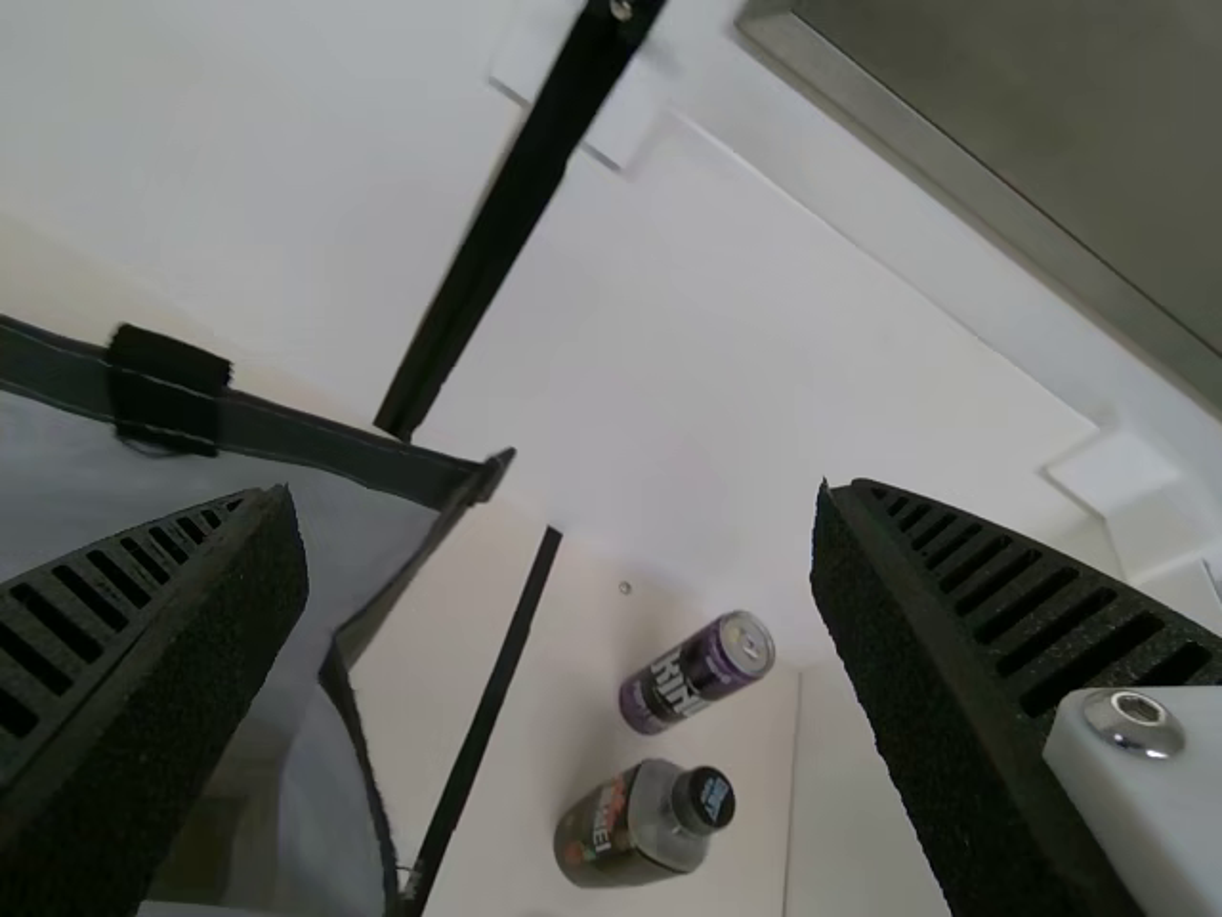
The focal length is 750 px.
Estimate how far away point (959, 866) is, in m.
0.070
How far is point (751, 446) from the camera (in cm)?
62.8
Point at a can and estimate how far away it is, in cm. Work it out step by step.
Position in the image: (695, 675)
Opposite edges: (678, 643), (711, 704)
Span in pixels = sqrt((711 - 678)^2 + (704 - 643)^2) = 69 px
Real span: about 5.4 cm
Depth = focal length * real span / span in pixels = 750 * 5.4 / 69 = 58.7 cm
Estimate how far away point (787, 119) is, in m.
0.602
